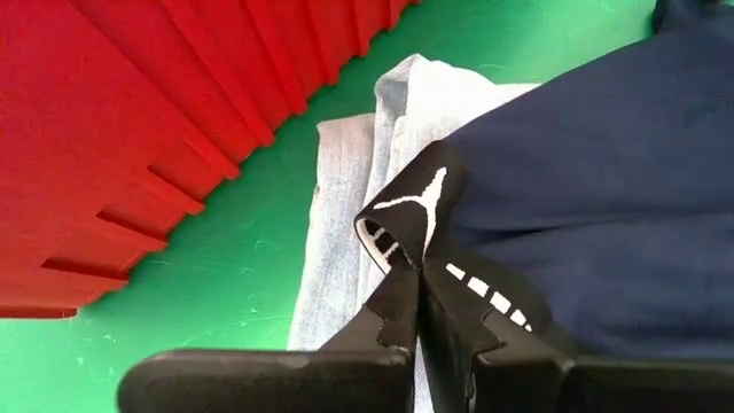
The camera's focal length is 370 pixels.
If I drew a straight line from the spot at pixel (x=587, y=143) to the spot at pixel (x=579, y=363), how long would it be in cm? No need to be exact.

18 centimetres

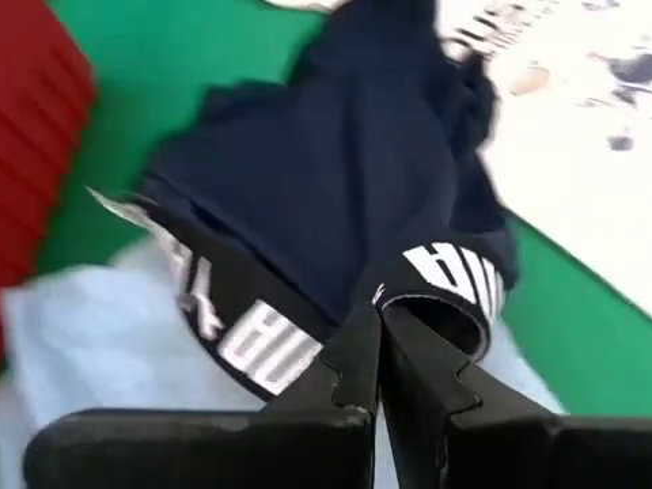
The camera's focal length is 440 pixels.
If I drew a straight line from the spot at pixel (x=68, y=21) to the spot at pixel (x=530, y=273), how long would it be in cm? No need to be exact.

58 centimetres

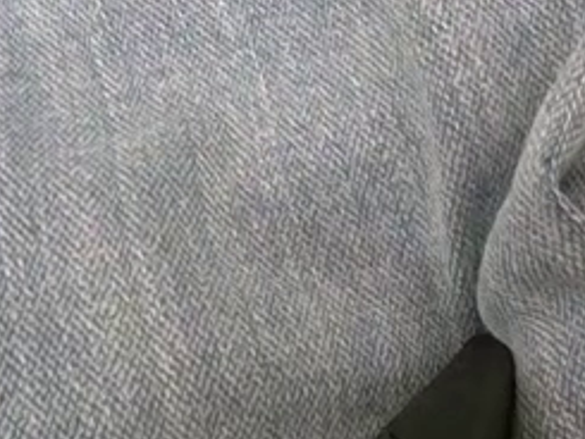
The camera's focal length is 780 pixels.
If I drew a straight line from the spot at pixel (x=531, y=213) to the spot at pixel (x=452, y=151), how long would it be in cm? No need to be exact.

2 centimetres

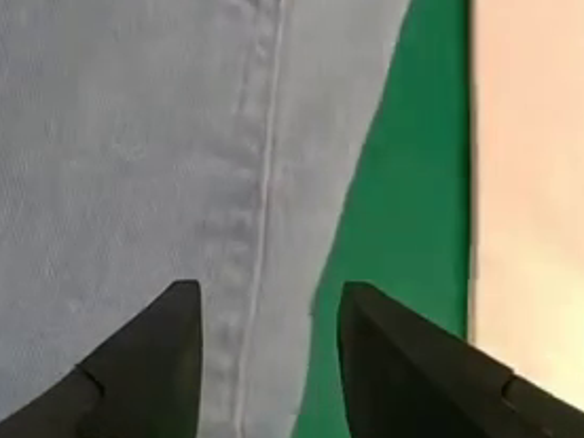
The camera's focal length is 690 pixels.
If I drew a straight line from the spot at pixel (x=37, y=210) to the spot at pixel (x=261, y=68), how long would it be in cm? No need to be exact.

8 centimetres

